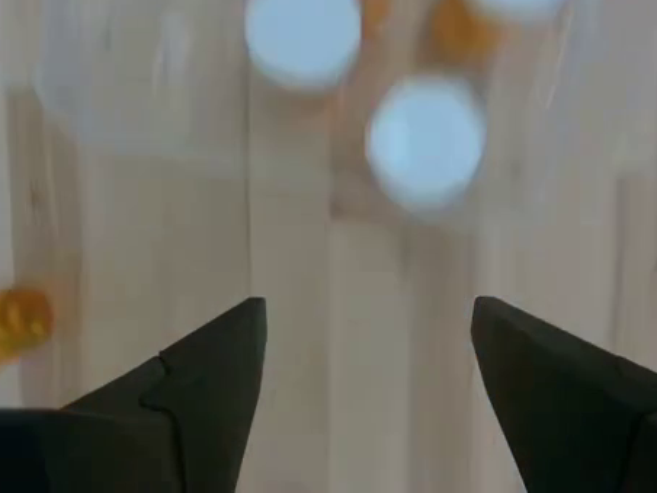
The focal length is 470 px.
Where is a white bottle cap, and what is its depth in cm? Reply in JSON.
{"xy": [426, 143], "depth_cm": 18.3}
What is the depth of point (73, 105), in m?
0.254
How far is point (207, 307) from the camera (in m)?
0.261
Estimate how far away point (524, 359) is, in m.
0.082
